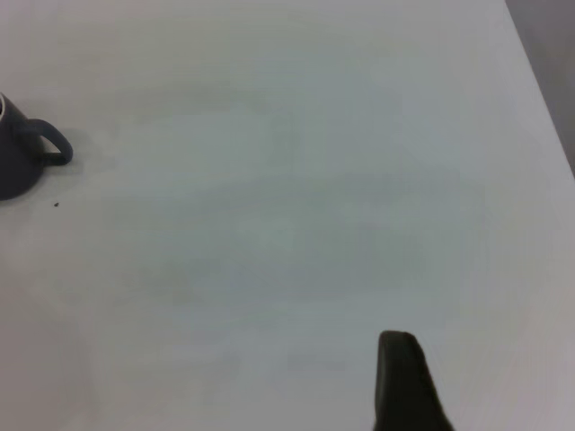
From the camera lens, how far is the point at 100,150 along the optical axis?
1.908ft

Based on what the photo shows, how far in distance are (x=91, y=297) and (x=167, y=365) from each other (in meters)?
0.098

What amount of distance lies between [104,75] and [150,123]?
0.092 m

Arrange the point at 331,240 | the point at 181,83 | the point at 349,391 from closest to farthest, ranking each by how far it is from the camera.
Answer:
the point at 349,391
the point at 331,240
the point at 181,83

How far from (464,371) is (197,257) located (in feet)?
0.846

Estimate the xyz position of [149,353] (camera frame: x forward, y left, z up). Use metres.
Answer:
(0.475, 0.115, -0.115)

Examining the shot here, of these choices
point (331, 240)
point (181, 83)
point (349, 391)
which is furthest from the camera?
point (181, 83)

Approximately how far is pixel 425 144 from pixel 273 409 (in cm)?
31.2

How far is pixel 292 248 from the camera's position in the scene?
0.522m

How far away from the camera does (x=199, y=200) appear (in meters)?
0.550

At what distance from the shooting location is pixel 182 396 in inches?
17.98

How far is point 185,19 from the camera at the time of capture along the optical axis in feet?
2.220

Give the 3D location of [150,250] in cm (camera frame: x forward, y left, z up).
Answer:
(52.3, 12.6, -3.0)

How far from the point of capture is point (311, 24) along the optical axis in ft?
2.195

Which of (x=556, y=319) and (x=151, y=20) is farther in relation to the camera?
(x=151, y=20)

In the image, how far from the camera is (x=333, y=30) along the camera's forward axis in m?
0.664

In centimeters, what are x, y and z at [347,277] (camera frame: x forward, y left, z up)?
(50.7, -6.0, -5.3)

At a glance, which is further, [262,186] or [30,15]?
[30,15]

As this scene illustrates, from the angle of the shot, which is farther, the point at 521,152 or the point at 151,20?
the point at 151,20

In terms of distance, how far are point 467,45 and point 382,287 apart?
0.331 metres

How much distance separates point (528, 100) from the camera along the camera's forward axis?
0.606m

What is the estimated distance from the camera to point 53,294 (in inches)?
19.81

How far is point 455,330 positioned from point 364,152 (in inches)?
8.04
